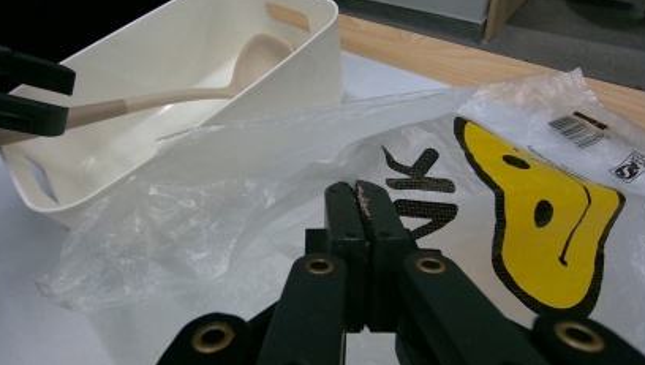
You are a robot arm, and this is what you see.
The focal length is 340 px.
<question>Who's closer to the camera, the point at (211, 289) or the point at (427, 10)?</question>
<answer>Of the two, the point at (211, 289) and the point at (427, 10), the one nearest the camera is the point at (211, 289).</answer>
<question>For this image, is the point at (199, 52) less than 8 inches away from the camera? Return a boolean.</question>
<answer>false</answer>
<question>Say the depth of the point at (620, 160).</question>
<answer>The depth of the point at (620, 160) is 10.0 inches.</answer>
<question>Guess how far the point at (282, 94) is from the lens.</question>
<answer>The estimated depth of the point at (282, 94) from the camera is 10.6 inches.</answer>
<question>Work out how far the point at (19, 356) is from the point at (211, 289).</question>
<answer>From the point at (19, 356) to the point at (211, 289) it is 5.9 inches.</answer>
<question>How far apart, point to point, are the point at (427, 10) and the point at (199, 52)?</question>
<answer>The point at (427, 10) and the point at (199, 52) sit about 51.1 inches from each other.</answer>
